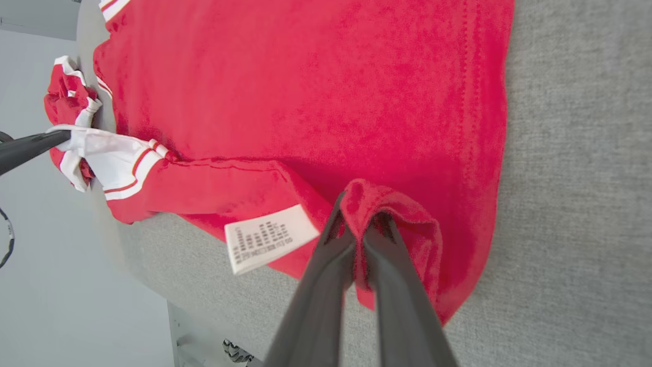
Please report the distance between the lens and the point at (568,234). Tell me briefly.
The camera sees the point at (568,234) at a depth of 10.5cm.
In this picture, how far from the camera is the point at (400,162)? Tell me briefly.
The point at (400,162) has a depth from the camera of 13.9cm.
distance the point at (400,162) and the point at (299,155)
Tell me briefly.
The straight-line distance between the point at (400,162) and the point at (299,155) is 6.1cm.
